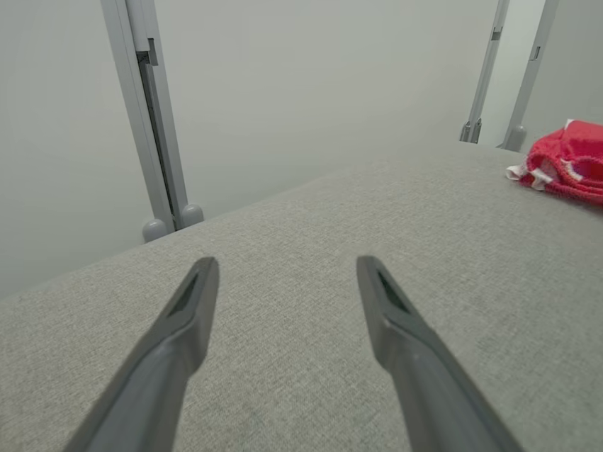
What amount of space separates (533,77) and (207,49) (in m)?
0.919

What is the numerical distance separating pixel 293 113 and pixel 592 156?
0.486 m

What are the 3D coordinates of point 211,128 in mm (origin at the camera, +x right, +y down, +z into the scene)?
(-153, -165, 595)

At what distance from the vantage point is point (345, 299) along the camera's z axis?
0.218m

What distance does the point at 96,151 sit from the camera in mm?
481

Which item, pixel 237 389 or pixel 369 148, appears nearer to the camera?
pixel 237 389

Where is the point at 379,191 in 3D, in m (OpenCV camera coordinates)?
(0.082, -0.036, 0.373)

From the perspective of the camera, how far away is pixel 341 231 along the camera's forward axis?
29.4 centimetres

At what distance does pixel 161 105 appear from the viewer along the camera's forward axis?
52.7cm

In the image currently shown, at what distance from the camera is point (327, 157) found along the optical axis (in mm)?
806

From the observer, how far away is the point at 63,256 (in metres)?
0.500

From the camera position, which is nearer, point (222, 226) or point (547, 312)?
point (547, 312)

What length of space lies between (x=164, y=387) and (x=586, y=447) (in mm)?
177

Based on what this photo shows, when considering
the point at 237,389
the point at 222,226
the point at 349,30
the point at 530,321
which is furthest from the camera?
the point at 349,30

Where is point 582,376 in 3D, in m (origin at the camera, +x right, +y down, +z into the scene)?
(0.141, 0.076, 0.169)

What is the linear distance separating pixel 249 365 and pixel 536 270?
0.209 m

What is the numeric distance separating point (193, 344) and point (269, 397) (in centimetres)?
9.9

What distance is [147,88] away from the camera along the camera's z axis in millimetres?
513

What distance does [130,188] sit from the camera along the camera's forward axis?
1.759 feet

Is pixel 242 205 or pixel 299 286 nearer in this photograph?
pixel 299 286

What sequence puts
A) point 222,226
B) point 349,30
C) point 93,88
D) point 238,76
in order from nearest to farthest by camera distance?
point 222,226 → point 93,88 → point 238,76 → point 349,30

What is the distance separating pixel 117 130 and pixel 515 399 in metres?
0.537

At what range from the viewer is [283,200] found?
0.375m
